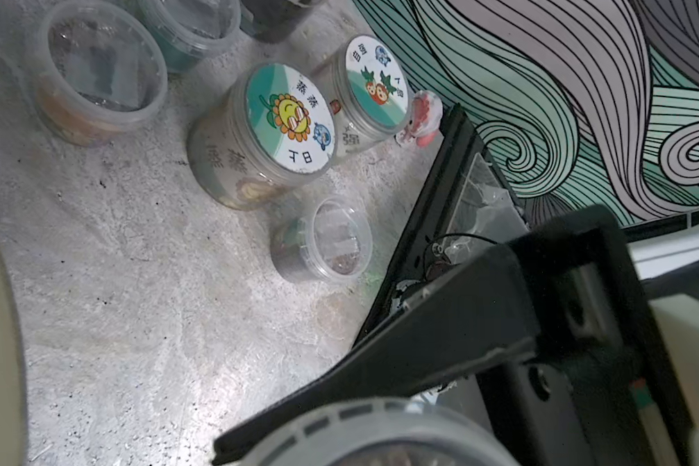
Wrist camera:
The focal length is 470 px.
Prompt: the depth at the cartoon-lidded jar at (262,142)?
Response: 0.312 m

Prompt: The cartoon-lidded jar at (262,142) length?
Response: 0.112 m

